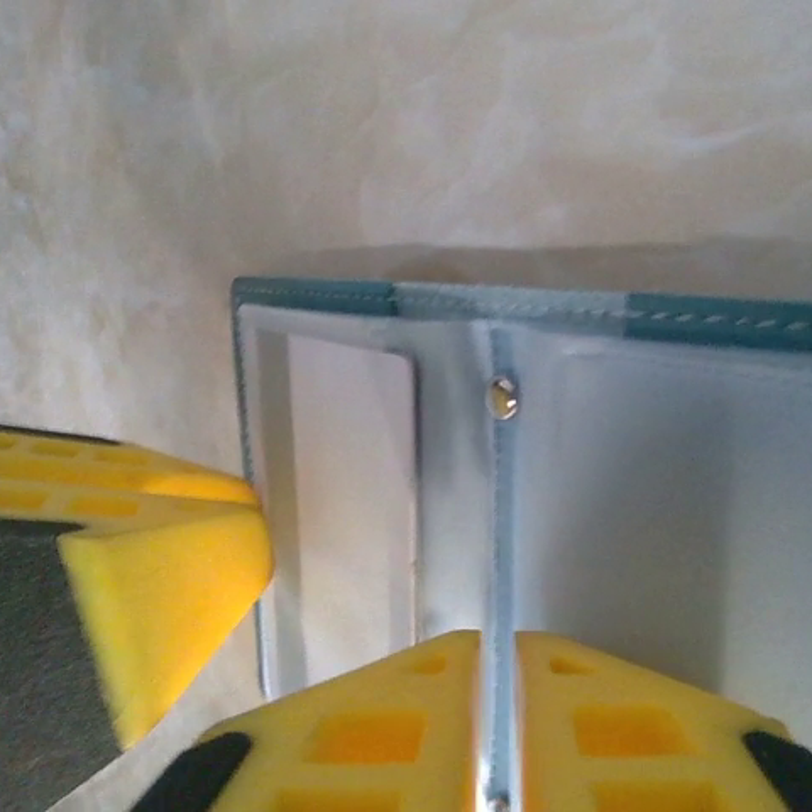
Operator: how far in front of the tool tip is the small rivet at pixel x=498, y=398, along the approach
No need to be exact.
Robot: 2 cm
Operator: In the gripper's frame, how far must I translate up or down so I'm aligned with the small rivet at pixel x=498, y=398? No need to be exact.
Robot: 3 cm up
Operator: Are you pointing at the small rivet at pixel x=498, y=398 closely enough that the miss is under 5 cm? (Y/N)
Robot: Y
